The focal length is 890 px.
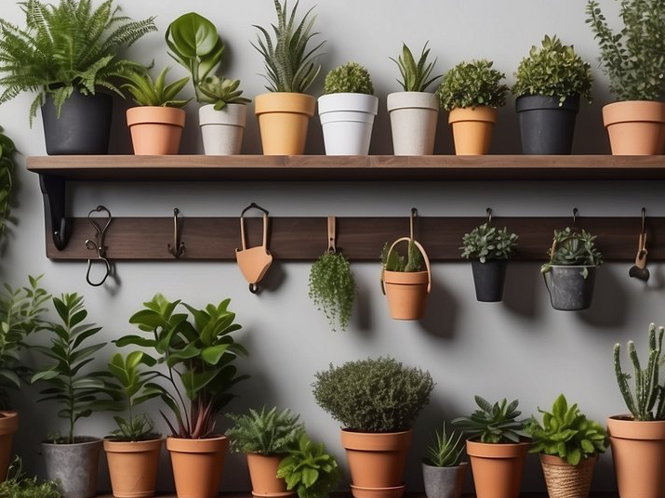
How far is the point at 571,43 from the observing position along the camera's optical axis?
7.24 ft

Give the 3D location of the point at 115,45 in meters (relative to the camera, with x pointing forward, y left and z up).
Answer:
(2.24, 0.53, 0.50)

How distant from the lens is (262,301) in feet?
7.34

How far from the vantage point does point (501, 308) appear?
7.22 ft

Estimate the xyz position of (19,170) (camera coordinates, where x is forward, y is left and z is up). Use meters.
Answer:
(2.29, 0.78, 0.19)

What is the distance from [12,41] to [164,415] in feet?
3.09

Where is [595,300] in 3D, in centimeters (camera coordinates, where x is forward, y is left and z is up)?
(218, -65, -13)

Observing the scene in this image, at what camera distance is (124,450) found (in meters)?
2.07

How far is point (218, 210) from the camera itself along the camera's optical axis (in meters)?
2.25

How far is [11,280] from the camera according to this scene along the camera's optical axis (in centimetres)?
227

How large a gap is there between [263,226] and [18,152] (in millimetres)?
648

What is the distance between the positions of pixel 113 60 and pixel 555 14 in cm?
109

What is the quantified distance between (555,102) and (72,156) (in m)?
1.11

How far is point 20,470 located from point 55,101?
873 millimetres

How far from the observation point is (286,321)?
7.31 feet

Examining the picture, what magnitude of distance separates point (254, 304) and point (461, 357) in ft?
1.75

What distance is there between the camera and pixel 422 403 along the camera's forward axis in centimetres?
206

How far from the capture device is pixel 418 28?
88.0 inches
